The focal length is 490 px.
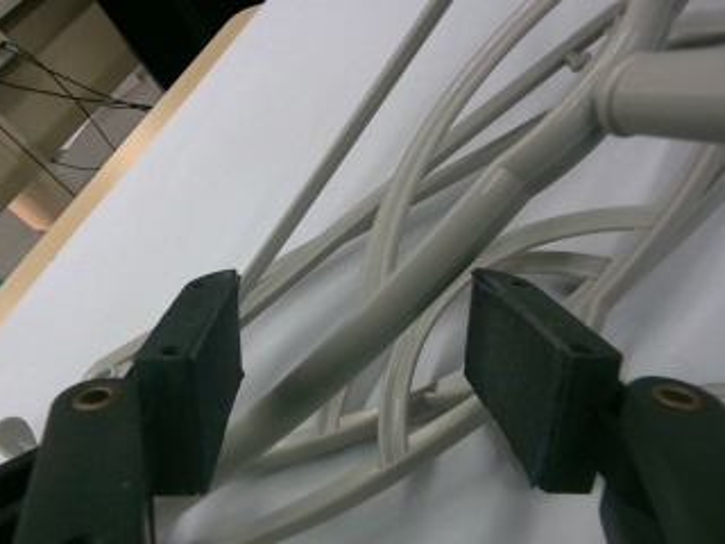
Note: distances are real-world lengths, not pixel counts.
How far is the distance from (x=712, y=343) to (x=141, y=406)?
165 mm

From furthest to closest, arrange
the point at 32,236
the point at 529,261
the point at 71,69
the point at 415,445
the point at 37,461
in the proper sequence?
the point at 32,236 > the point at 71,69 > the point at 529,261 > the point at 415,445 > the point at 37,461

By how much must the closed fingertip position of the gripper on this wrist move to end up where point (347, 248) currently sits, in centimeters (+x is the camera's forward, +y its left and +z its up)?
(12.8, 0.7, 1.8)

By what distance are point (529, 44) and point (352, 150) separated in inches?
4.53

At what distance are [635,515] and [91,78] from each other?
1842 millimetres

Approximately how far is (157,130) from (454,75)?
306mm

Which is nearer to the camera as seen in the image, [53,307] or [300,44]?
[53,307]

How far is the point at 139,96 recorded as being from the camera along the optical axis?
5.526 feet

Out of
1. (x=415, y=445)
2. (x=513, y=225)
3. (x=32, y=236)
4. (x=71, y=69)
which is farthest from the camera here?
(x=32, y=236)

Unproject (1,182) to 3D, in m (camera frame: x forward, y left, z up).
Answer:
(1.351, 1.072, 0.266)

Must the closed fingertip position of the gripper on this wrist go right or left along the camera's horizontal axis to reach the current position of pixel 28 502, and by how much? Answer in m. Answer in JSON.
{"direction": "left", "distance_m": 0.035}

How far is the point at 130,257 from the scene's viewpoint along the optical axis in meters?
0.311

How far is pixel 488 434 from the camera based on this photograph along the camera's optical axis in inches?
6.47

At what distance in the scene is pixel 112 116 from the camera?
1617 mm

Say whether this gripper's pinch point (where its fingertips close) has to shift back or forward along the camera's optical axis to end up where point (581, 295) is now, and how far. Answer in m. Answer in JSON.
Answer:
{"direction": "forward", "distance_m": 0.062}

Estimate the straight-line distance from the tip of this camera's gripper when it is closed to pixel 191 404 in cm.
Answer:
5.1

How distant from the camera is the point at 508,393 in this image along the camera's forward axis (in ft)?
0.288

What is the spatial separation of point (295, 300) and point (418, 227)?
67 mm

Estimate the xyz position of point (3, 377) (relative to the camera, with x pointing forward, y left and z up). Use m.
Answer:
(0.284, 0.223, -0.066)

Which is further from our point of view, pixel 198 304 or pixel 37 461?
pixel 198 304

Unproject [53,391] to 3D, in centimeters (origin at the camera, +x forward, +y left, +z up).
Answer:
(25.8, 17.3, -6.7)

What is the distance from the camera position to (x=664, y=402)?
2.79 inches

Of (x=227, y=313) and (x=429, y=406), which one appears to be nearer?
(x=227, y=313)

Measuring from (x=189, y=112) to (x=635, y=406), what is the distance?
419 millimetres

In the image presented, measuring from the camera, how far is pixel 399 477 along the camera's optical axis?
160 mm

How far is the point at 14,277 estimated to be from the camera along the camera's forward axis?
0.398 metres

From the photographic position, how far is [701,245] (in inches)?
7.04
